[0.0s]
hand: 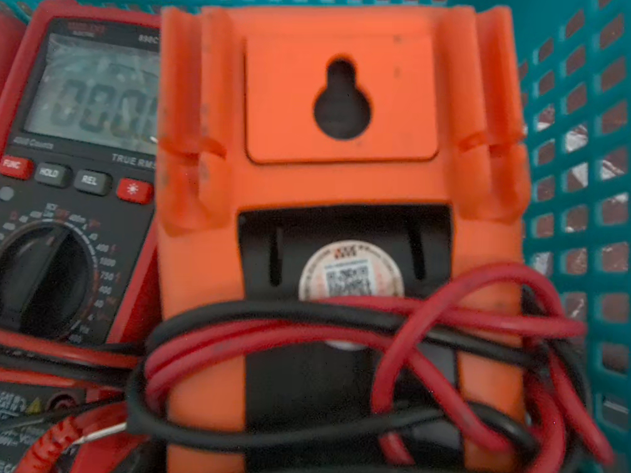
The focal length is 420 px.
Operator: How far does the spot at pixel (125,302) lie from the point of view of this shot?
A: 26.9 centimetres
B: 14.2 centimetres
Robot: B
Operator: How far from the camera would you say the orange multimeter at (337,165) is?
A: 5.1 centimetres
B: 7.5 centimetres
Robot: B
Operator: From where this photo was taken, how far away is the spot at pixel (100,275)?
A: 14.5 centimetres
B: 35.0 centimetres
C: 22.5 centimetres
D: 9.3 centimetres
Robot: A
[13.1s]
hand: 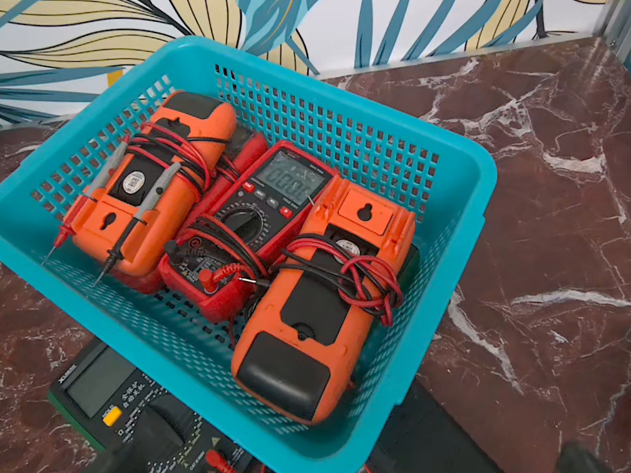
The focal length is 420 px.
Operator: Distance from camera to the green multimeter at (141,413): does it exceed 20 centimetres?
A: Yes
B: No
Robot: A
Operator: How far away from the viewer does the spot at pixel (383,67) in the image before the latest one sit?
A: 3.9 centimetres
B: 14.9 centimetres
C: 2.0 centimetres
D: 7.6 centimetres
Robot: D
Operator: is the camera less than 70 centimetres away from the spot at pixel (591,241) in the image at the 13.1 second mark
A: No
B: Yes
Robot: B
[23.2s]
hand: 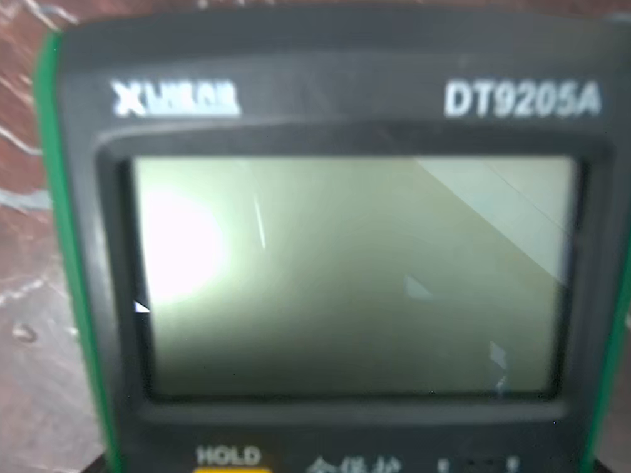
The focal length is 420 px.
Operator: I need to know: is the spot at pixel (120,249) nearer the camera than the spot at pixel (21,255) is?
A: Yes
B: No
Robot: A
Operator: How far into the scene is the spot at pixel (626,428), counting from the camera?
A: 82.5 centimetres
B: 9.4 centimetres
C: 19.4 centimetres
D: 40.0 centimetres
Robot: B
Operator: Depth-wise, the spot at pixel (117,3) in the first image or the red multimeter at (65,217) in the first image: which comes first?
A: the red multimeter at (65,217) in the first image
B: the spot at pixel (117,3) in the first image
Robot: A
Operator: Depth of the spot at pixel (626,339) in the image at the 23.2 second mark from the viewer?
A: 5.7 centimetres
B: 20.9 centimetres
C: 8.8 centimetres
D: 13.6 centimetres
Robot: C
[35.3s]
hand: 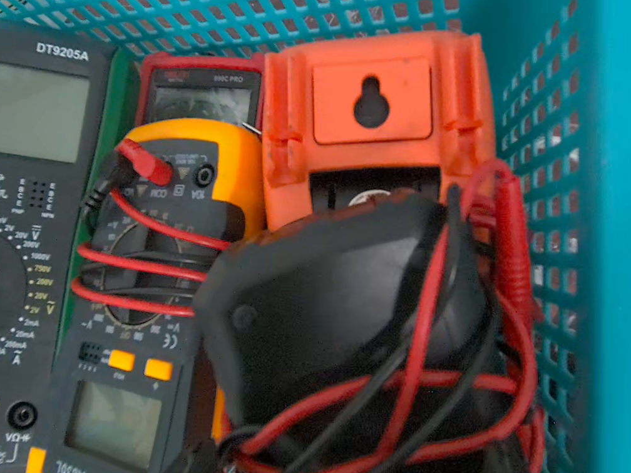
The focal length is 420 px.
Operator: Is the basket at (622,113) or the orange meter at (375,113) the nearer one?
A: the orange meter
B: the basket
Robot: B
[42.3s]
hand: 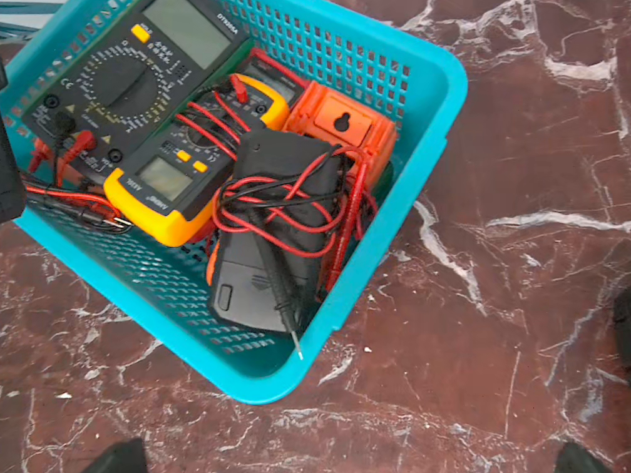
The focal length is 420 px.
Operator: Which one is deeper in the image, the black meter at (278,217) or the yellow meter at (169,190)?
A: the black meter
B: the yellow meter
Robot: B
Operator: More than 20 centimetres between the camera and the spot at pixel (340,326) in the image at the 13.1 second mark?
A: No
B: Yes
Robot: B
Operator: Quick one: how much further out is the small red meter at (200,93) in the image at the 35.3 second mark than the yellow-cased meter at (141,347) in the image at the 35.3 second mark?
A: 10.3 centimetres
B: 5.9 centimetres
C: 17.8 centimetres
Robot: B
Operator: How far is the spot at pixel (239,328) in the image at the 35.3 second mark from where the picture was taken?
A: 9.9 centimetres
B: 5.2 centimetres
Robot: A
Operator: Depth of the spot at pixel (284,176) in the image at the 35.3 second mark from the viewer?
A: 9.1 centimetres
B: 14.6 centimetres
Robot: B
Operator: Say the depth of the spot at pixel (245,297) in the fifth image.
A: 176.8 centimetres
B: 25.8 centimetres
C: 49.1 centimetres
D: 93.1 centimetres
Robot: B
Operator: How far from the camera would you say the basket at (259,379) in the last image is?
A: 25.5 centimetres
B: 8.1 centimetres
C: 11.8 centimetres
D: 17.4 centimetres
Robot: A
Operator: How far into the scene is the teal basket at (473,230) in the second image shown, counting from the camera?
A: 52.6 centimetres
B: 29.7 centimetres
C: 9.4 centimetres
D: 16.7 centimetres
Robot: B
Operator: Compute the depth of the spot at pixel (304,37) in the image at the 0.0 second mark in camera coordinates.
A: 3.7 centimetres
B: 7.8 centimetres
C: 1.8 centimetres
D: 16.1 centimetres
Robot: B
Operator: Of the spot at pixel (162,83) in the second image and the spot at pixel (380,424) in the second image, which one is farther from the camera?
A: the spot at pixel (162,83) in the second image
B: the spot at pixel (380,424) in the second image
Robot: A
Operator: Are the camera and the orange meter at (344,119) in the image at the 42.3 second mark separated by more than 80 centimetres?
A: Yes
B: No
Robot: B
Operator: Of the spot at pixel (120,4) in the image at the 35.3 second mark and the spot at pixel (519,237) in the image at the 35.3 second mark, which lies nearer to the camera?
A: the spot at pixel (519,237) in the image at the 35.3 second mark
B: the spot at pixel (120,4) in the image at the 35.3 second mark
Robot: A
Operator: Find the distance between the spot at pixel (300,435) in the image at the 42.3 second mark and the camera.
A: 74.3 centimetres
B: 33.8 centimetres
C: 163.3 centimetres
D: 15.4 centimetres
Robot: B
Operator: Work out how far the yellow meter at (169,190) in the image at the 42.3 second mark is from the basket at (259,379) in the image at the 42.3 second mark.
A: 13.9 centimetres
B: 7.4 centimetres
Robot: A
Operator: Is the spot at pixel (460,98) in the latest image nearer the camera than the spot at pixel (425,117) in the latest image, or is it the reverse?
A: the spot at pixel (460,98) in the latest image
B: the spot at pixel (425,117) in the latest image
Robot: A
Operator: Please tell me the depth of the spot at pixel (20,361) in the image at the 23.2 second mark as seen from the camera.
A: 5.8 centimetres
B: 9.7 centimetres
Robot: B
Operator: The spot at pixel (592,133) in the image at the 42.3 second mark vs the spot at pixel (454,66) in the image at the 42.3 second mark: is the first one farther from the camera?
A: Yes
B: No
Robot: A
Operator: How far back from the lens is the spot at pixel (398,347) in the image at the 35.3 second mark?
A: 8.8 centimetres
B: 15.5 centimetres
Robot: A
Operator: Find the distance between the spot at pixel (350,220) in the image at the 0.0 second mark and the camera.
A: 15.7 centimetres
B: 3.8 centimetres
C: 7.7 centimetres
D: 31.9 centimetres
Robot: C
